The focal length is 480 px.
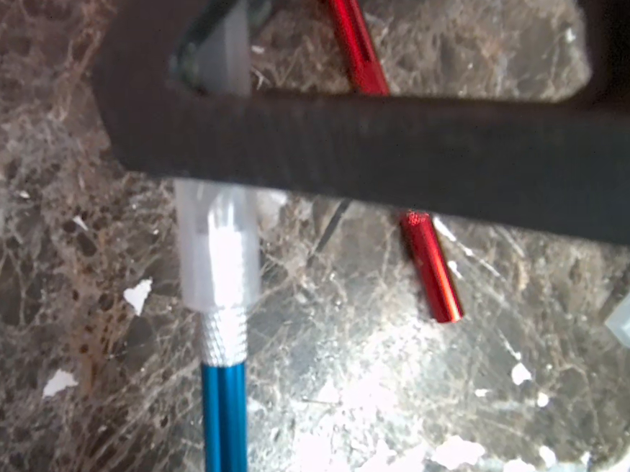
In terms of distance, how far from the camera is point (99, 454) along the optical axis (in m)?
0.11

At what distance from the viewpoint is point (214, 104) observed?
5.8 cm

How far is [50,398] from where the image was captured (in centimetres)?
10.7

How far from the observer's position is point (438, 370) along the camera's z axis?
0.14 m

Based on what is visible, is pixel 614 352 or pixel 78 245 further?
pixel 614 352

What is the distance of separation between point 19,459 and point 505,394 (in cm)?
13.4

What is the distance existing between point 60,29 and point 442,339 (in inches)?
4.91

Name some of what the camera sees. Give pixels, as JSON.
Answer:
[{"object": "blue knife", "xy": [224, 433]}]

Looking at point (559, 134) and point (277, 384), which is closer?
point (559, 134)

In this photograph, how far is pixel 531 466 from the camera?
5.91 inches

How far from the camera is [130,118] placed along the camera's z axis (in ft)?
0.21

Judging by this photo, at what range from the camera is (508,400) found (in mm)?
149

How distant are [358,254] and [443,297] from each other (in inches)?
0.98

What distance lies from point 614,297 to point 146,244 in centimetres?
13.9

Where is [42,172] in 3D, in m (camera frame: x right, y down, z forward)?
(-0.066, -0.015, 0.110)

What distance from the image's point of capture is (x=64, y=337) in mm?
109

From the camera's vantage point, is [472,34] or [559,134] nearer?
[559,134]

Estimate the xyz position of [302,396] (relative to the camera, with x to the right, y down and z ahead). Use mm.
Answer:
(-4, 41, 128)
